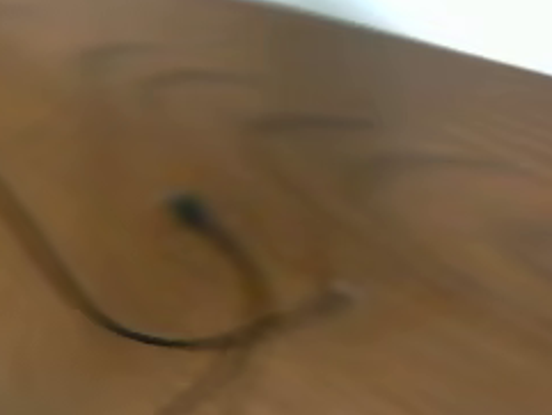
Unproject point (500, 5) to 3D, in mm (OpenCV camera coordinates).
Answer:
(126, -115, 470)

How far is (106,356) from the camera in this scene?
504mm

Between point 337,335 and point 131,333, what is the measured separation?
14.5 centimetres

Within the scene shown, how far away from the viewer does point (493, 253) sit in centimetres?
45.4

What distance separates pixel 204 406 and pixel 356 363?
0.322ft

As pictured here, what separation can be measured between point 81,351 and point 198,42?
0.891 feet

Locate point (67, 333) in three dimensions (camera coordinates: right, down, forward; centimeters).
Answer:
(-15.2, 9.2, 52.4)

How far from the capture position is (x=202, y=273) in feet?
1.678

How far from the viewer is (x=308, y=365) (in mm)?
454

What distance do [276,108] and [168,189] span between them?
0.322 feet

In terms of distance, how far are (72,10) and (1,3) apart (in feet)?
0.345

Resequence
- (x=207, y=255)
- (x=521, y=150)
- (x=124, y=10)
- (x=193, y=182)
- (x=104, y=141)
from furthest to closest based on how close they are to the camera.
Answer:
(x=124, y=10)
(x=104, y=141)
(x=193, y=182)
(x=207, y=255)
(x=521, y=150)

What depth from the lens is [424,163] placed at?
49.8cm

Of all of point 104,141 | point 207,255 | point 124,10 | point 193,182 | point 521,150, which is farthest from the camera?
point 124,10

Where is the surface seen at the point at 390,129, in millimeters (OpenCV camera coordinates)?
(73, -50, 519)

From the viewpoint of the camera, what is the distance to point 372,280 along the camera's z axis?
46.9 centimetres

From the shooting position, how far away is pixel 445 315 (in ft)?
1.456

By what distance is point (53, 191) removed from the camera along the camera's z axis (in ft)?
1.962

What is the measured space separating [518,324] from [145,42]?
0.386 metres

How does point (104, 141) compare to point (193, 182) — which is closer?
point (193, 182)

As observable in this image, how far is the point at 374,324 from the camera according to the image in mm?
454

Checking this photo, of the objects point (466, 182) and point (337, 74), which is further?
point (337, 74)

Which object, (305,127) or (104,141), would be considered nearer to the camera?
(305,127)
